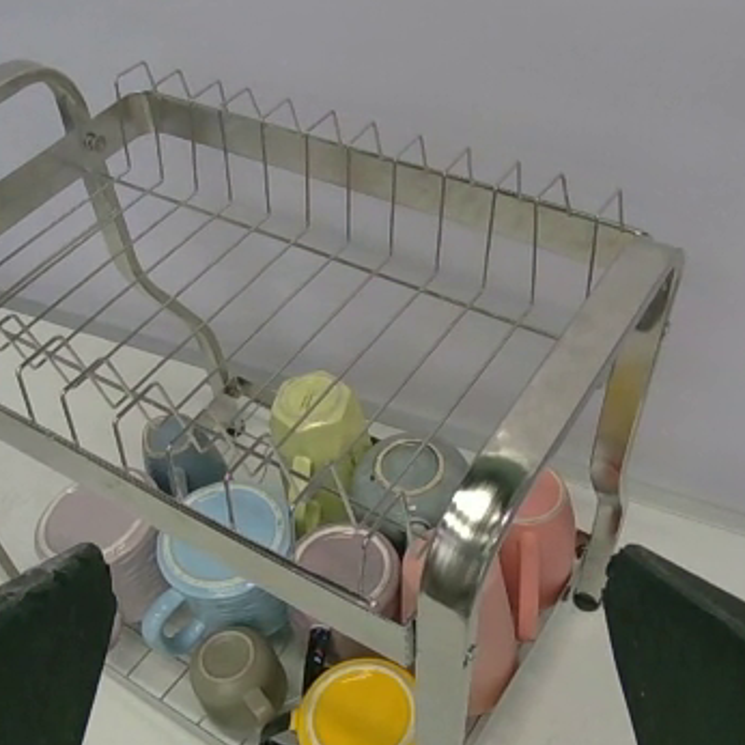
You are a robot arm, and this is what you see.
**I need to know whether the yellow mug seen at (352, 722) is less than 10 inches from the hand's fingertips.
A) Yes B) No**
B) No

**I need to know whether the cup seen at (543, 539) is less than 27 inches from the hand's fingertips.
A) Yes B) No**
A) Yes

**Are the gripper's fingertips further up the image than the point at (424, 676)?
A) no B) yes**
B) yes

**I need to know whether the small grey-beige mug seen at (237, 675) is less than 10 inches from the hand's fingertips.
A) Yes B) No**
B) No

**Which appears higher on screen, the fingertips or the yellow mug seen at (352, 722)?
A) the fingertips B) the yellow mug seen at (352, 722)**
A) the fingertips

